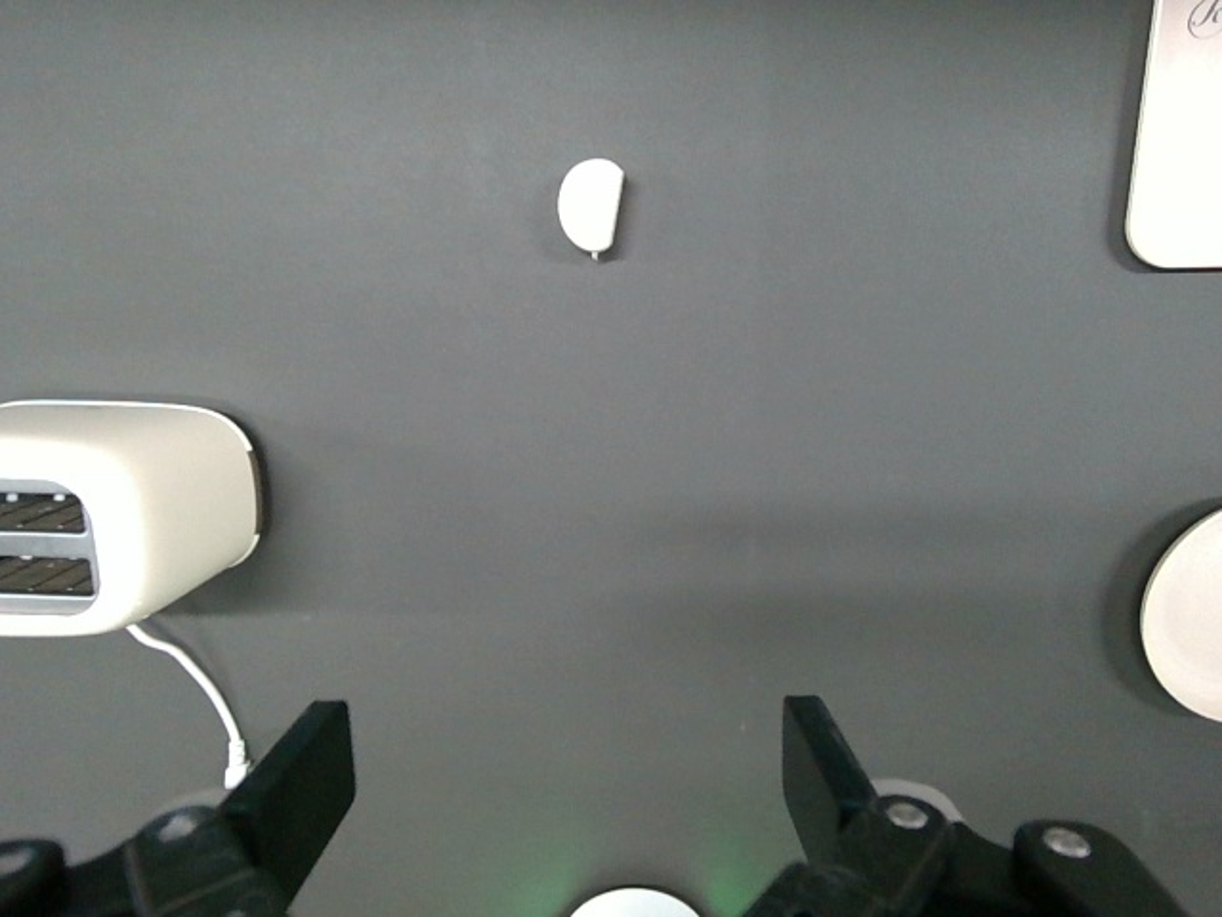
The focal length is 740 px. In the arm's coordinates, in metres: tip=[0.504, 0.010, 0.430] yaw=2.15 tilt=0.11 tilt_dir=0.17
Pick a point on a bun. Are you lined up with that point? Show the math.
Bun: at (589, 203)
Where the gripper would land: (627, 443)
Error right in the picture ≈ -0.022 m
Error up in the picture ≈ 0.180 m
Picture right, in the arm's axes = (cos(yaw), sin(yaw)) = (cos(2.15), sin(2.15)) = (-0.547, 0.837)
Picture up, in the arm's axes = (-sin(yaw), cos(yaw)) = (-0.837, -0.547)
Move = error right * picture right + error up * picture up = -0.022 * (-0.547, 0.837) + 0.180 * (-0.837, -0.547) = (-0.139, -0.117) m
Goal = tip + move = (0.504, 0.010) + (-0.139, -0.117) = (0.365, -0.107) m
Distance to move = sqrt((-0.139)^2 + (-0.117)^2) = 0.182 m
Lined up (within 0.02 m)? 0.182 >= 0.02, so no
